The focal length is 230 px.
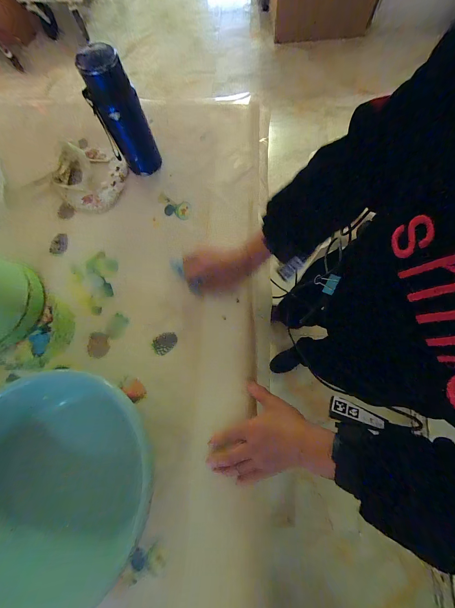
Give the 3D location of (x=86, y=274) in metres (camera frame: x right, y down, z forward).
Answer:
(-0.274, -0.058, 0.459)

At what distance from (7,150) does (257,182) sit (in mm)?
690

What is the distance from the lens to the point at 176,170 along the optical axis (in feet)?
1.668

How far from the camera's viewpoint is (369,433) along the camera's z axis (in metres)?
0.286

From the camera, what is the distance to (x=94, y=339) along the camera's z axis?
42.1cm

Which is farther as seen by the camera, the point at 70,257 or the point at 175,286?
the point at 70,257

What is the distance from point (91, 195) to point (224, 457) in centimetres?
55.1

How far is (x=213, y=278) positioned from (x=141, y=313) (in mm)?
149

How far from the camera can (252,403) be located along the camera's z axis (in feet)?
1.167

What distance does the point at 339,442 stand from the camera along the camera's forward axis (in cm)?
28.6

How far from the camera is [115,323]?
42.6 centimetres

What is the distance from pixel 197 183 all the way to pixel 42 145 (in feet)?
1.646

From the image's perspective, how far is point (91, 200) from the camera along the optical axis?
0.491m

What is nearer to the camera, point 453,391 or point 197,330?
point 453,391

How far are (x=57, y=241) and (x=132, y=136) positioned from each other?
0.833ft

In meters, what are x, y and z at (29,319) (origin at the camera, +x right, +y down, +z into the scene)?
(-0.358, 0.028, 0.435)

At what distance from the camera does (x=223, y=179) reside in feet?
1.664

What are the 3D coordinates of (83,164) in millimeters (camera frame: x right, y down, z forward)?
(-321, -311, 522)

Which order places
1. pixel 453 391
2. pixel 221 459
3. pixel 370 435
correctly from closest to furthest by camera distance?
pixel 453 391 < pixel 370 435 < pixel 221 459

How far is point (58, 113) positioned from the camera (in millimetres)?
632

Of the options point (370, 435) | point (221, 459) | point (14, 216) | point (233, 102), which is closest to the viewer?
point (370, 435)

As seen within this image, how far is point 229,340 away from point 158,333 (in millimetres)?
127
